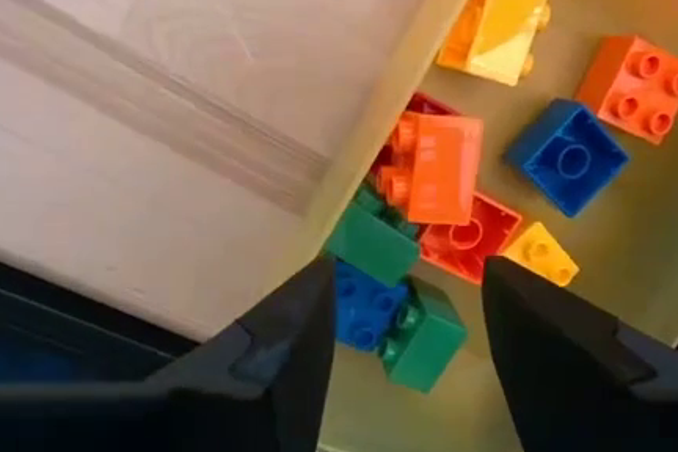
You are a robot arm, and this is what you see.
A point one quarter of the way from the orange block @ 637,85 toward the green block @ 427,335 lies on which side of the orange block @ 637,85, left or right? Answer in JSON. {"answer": "left"}
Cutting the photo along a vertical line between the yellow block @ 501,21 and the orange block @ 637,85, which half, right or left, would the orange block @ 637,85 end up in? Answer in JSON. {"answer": "right"}
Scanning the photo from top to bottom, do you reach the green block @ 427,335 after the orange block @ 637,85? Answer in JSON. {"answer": "yes"}
